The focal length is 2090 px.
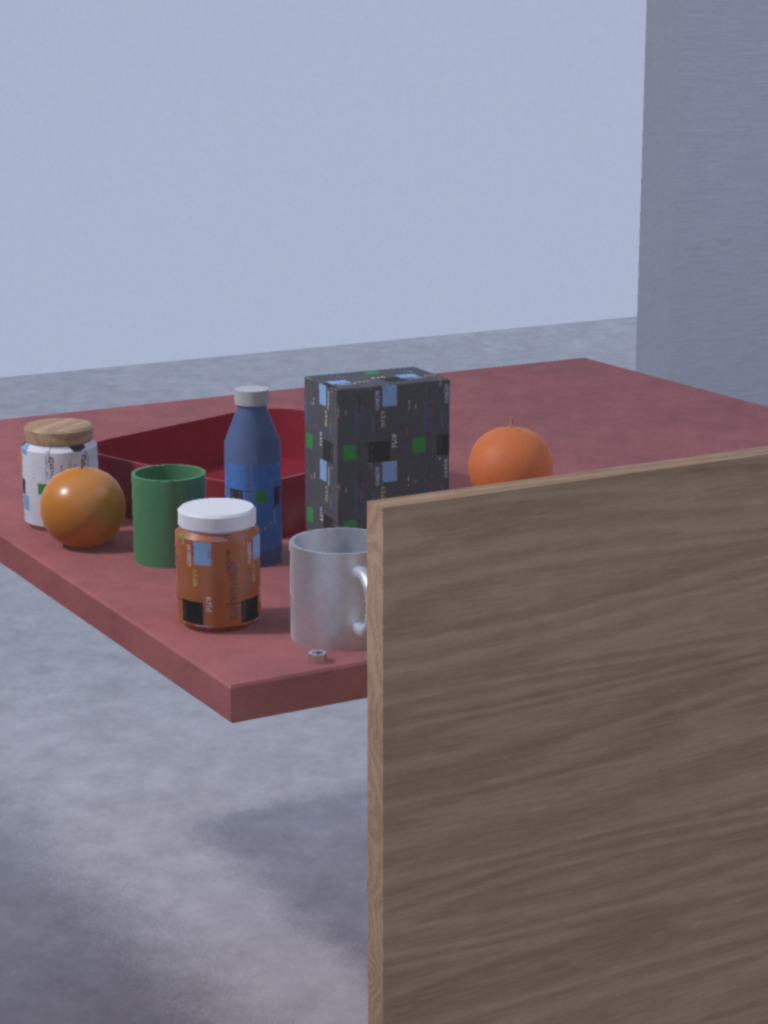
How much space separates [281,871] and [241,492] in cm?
117.9

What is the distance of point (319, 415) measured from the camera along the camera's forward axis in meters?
1.762

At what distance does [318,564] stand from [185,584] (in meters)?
0.122

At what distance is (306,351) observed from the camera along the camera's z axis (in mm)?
6906

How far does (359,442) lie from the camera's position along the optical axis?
1.744m

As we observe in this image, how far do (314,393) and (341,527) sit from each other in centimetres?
11.6

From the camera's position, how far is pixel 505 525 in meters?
1.333

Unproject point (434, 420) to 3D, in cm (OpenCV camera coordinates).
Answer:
(4.3, -7.7, 177.1)

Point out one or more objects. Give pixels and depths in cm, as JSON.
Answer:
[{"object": "bottle", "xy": [256, 467], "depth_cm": 182.9}]

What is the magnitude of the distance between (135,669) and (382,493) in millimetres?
2046

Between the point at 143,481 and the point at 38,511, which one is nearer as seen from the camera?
the point at 143,481

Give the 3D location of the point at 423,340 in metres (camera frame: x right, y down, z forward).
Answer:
(0.134, -0.583, 7.114)

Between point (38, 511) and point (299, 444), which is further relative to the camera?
point (299, 444)

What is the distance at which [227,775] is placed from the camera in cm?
324.5

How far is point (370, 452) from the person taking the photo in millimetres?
1751

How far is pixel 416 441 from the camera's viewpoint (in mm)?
1768

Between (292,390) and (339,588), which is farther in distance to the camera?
(292,390)

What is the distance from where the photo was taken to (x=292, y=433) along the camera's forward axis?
7.388ft
